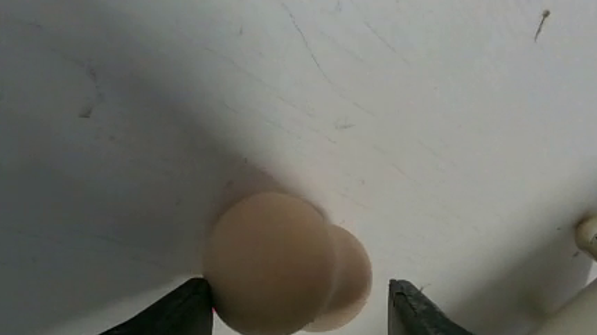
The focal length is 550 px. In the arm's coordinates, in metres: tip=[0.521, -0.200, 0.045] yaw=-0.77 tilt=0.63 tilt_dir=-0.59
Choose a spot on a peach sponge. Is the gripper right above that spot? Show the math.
Peach sponge: pixel (280, 263)
Going straight down, the gripper lands at: (298, 290)
Error right in the picture ~ -0.005 m
Error up in the picture ~ 0.014 m
Picture right, in the arm's axes = (cos(yaw), sin(yaw)) = (cos(-0.77), sin(-0.77)) = (0.718, -0.696)
Picture up, in the arm's axes = (-sin(yaw), cos(yaw)) = (0.696, 0.718)
Move = error right * picture right + error up * picture up = -0.005 * (0.718, -0.696) + 0.014 * (0.696, 0.718) = (0.006, 0.014) m
Goal = tip + move = (0.521, -0.200) + (0.006, 0.014) = (0.527, -0.186) m
Distance to move = sqrt(0.006**2 + 0.014**2) = 0.015 m
Lined up (within 0.02 m)? 0.015 < 0.02, so yes
